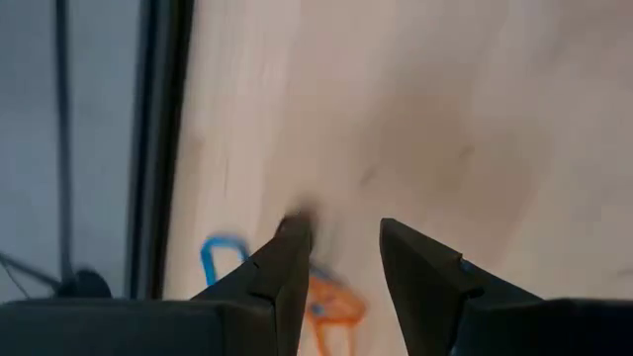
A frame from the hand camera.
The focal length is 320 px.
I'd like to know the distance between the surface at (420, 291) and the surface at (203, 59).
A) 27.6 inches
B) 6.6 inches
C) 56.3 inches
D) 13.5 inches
B) 6.6 inches
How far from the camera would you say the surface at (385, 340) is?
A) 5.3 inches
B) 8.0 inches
B) 8.0 inches
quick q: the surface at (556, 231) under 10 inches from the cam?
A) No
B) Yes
B) Yes
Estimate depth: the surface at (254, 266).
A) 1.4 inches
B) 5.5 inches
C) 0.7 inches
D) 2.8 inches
D) 2.8 inches
